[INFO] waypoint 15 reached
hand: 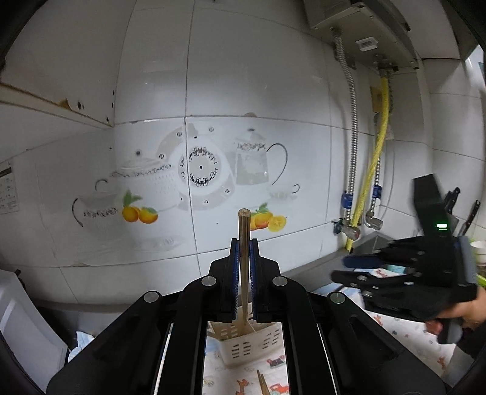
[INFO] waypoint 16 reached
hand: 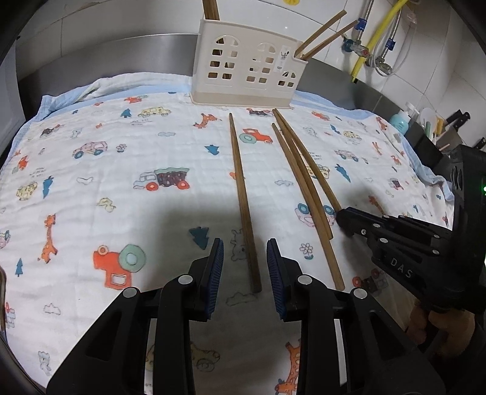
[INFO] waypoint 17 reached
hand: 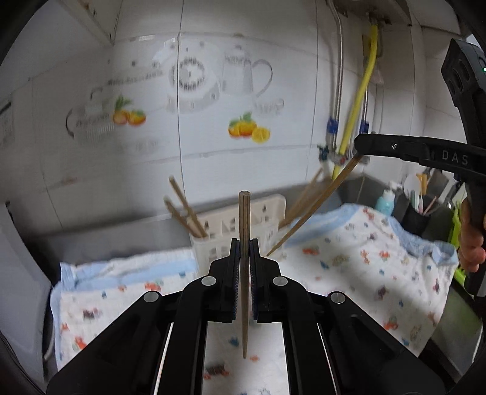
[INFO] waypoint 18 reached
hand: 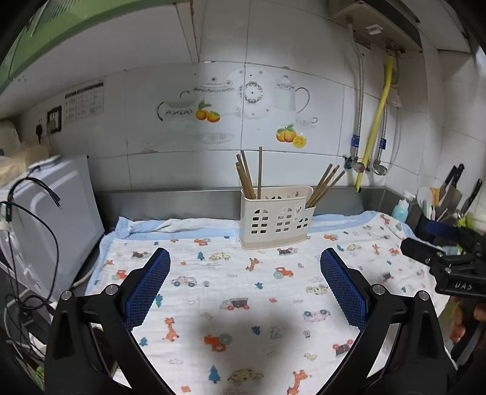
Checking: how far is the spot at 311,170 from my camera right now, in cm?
57.5
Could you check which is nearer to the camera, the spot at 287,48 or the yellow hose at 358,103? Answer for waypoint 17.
spot at 287,48
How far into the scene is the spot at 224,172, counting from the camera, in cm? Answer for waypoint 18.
52.9
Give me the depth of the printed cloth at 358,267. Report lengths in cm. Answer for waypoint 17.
37.6
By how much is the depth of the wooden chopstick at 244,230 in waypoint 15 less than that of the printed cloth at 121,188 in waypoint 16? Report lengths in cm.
2.8
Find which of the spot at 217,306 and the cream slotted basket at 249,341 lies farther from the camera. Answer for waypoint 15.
cream slotted basket at 249,341
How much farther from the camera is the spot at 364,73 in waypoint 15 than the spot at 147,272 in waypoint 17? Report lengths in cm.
6.0
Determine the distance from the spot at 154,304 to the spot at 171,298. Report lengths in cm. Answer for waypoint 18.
3.8
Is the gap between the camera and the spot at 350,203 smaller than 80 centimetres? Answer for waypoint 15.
Yes.
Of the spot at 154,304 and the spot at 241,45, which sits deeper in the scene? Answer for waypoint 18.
spot at 241,45
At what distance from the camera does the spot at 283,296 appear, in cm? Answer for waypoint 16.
6.8
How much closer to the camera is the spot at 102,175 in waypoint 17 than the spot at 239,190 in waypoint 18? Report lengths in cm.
24.2
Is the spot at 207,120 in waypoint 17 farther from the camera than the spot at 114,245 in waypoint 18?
No.
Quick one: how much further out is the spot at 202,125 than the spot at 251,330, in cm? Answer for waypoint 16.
12.9
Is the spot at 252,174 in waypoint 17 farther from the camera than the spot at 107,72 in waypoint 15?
Yes.
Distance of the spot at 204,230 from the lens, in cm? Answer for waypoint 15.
33.8
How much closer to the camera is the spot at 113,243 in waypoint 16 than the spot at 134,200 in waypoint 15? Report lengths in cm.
16.0
